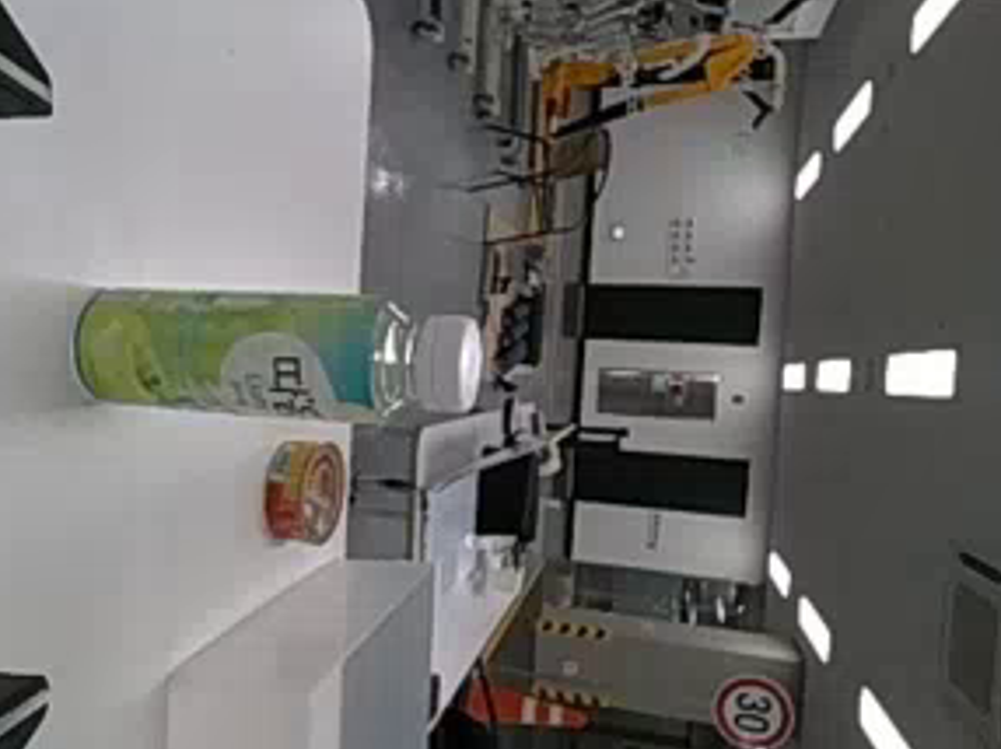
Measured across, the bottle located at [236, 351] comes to 5.0 centimeters.
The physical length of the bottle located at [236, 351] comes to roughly 18.1 centimeters.
